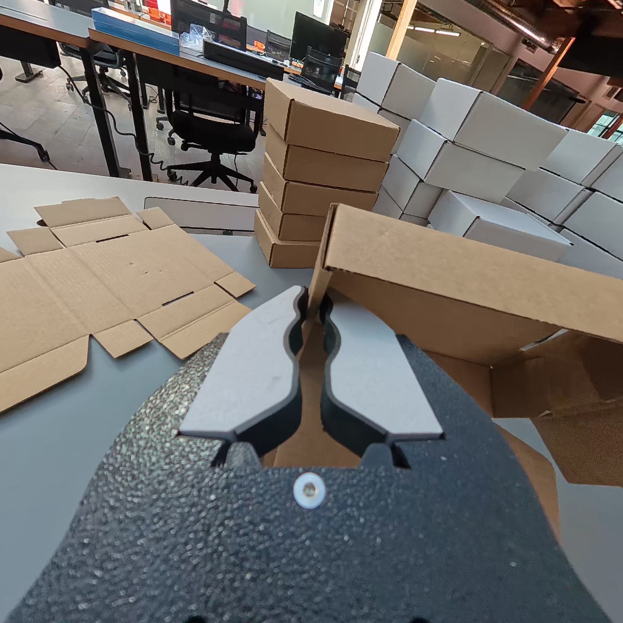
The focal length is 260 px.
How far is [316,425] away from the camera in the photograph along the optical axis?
0.539 ft

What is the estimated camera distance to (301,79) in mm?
1728

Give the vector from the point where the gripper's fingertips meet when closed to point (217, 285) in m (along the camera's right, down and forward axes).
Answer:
(-0.127, -0.025, 0.209)

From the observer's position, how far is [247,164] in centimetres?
265.9

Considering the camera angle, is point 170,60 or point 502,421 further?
point 170,60

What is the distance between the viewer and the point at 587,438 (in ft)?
0.490

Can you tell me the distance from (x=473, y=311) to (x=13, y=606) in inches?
12.06

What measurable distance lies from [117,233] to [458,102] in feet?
1.594

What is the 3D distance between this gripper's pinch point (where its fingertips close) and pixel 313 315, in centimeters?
2.1

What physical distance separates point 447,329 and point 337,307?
0.116 metres

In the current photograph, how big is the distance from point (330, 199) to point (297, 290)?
0.981 ft

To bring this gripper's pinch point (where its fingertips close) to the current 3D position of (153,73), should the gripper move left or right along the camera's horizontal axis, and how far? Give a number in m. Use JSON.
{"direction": "left", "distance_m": 0.720}

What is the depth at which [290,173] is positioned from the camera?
0.336 meters

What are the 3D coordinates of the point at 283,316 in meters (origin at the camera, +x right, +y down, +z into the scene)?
(-0.011, 0.002, 0.102)

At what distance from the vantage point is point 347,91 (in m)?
2.104

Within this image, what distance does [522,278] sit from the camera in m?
0.101

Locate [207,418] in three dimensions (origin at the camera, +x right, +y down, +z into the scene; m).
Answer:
(-0.026, 0.027, 0.065)

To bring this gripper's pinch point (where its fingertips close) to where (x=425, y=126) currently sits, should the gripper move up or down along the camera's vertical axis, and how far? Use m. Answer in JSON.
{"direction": "up", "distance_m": 0.261}

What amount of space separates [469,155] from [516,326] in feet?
1.004

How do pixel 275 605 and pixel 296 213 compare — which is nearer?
pixel 275 605

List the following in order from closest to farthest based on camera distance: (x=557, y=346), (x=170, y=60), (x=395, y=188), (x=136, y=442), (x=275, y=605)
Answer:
(x=275, y=605) → (x=136, y=442) → (x=557, y=346) → (x=395, y=188) → (x=170, y=60)

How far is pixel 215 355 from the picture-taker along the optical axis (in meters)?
0.084

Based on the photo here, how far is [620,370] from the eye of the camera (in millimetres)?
136

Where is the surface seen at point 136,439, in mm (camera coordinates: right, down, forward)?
(-41, 30, 61)

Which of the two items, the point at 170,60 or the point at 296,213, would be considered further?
the point at 170,60

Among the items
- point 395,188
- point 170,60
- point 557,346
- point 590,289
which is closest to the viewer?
point 590,289

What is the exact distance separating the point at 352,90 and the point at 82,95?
2.758 m
